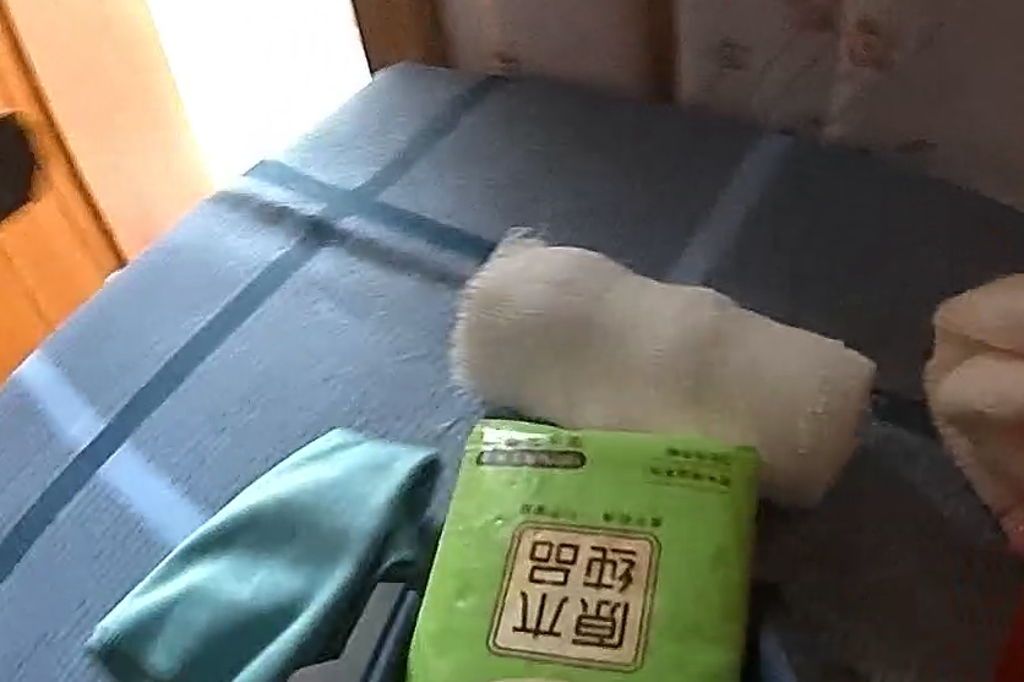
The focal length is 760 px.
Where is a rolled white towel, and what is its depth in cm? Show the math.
Location: (663, 349)
Edges: (458, 304), (860, 439)
Span in pixels = √((860 − 458)² + (439 − 304)²) = 424 px
True span ≈ 7.8 cm
Distance from the camera = focal length × true span / span in pixels = 760 × 7.8 / 424 = 14.0 cm
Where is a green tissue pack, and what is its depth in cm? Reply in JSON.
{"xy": [583, 618], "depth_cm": 10.0}
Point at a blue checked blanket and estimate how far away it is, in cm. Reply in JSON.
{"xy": [75, 423], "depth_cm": 17.1}
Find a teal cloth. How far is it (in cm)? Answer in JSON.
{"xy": [271, 557], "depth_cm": 12.6}
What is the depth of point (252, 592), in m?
0.12
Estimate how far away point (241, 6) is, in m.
0.81
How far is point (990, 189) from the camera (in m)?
0.20
